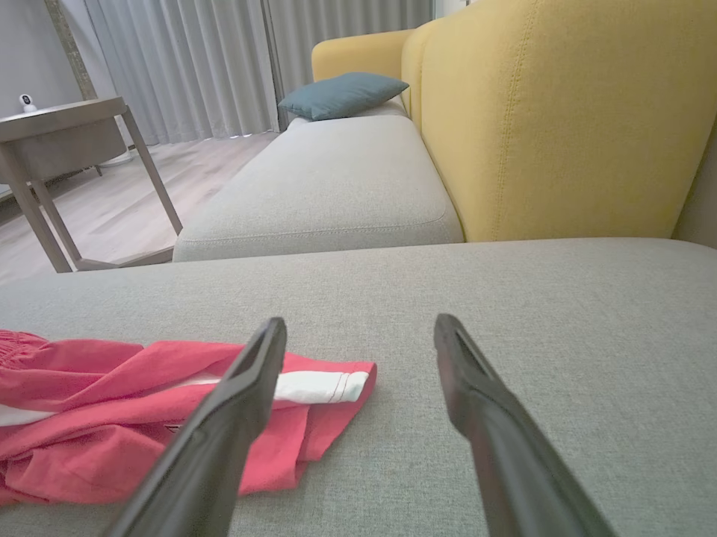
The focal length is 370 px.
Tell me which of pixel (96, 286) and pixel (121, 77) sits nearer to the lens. pixel (96, 286)
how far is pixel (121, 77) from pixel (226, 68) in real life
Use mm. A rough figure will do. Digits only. 1068
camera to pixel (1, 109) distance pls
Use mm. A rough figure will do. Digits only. 2438
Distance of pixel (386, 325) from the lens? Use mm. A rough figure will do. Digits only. 331
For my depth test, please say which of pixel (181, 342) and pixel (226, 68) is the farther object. pixel (226, 68)
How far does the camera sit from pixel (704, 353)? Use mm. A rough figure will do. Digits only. 276
